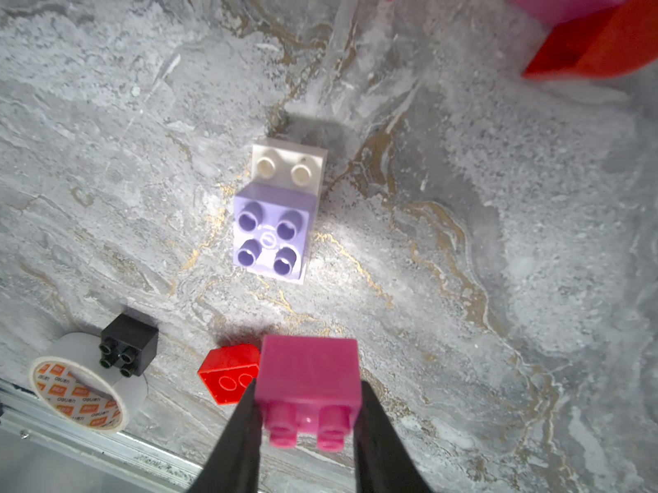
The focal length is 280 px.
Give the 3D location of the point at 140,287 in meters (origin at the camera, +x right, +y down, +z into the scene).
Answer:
(-0.134, 0.027, 0.187)

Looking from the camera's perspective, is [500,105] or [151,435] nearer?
[500,105]

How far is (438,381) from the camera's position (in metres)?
0.192

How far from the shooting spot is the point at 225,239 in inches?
6.38

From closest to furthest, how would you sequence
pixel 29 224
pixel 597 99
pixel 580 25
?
pixel 580 25
pixel 597 99
pixel 29 224

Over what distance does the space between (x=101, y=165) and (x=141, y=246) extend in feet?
0.163

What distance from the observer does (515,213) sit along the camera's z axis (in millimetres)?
138

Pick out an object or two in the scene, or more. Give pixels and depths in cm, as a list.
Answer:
- pink lego brick [309, 375]: 8.4 cm

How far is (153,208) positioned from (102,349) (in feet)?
0.360

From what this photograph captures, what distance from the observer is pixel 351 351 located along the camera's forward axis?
3.53 inches

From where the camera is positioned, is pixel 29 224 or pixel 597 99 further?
pixel 29 224

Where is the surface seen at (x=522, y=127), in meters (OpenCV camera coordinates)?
(0.082, -0.047, 0.123)

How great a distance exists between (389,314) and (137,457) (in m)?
0.330

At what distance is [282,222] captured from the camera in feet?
0.350

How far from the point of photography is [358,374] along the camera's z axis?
3.37 inches

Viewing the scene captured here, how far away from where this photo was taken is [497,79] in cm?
11.6

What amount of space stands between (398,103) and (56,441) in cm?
46.5

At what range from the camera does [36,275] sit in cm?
19.5
